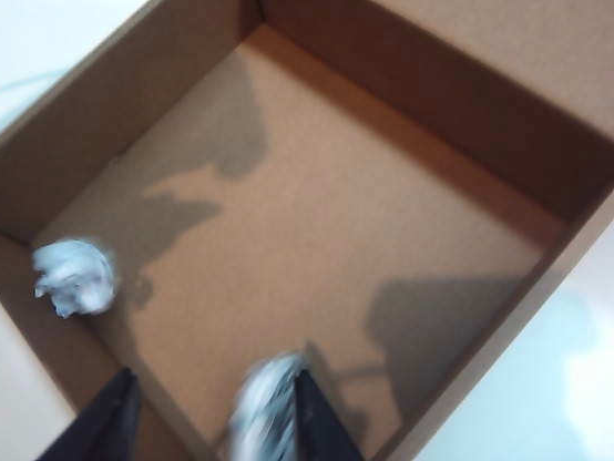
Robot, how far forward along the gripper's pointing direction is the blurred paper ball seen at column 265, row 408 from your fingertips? 57 millimeters in the pointing direction.
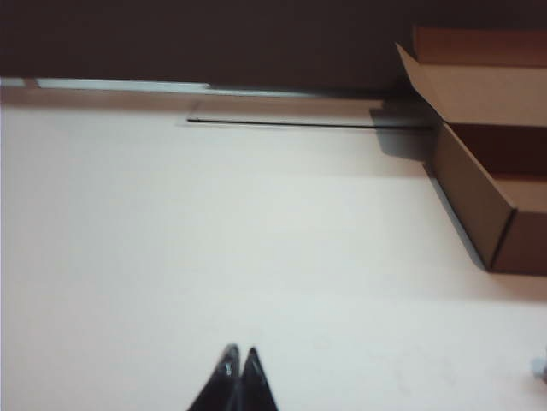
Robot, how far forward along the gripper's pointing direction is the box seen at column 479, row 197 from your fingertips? 244 millimeters in the pointing direction.
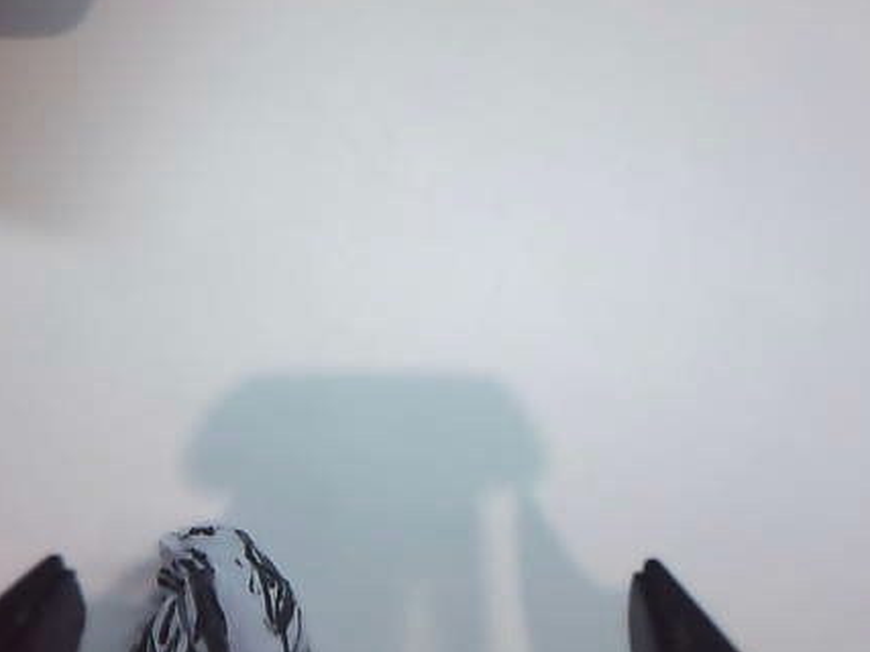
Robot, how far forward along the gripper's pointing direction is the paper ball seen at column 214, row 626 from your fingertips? 59 millimeters in the pointing direction.
